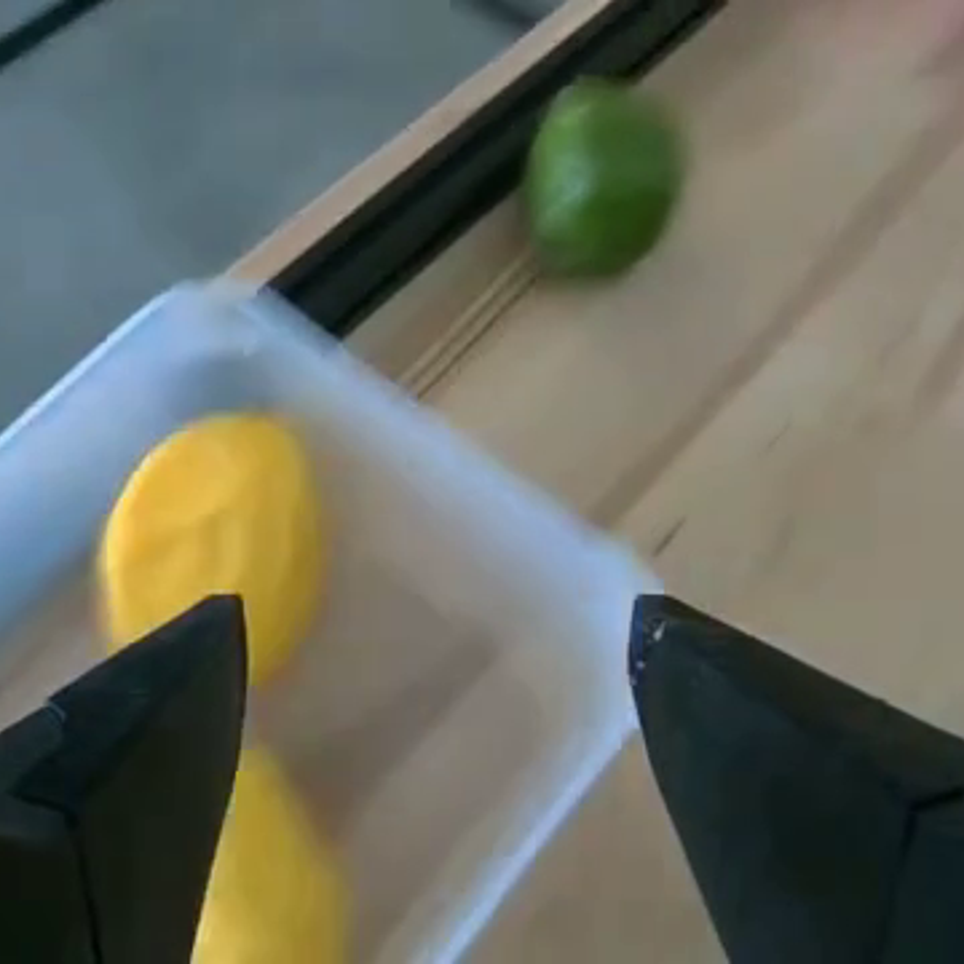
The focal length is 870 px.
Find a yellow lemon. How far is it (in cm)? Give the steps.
Position in the image: (212, 534)
Opposite edges: (111, 514), (322, 563)
Apparent span = √((322 − 111)² + (563 − 514)²) = 217 px
Physical span ≈ 4.7 cm
Depth = focal length × physical span ÷ apparent span = 870 × 4.7 ÷ 217 = 18.8 cm
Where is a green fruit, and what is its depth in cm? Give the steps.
Position in the image: (606, 172)
Opposite edges: (603, 81), (603, 274)
Apparent span = 274 − 81 = 193 px
Physical span ≈ 5.4 cm
Depth = focal length × physical span ÷ apparent span = 870 × 5.4 ÷ 193 = 24.3 cm
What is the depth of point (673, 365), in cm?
25.0
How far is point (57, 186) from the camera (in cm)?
142.7
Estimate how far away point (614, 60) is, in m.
0.29
